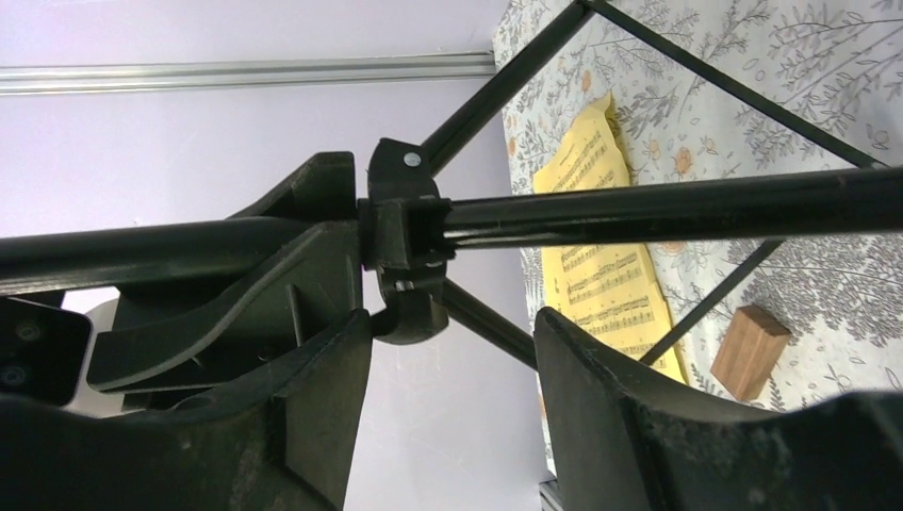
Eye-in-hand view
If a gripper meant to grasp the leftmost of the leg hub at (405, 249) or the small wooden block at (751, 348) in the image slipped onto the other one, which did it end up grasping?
the small wooden block

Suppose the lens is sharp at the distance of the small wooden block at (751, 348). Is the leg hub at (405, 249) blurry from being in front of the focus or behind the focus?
in front of the focus

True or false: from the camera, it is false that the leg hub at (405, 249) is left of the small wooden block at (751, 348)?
false

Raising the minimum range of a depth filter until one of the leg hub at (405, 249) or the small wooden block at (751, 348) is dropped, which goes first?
the leg hub

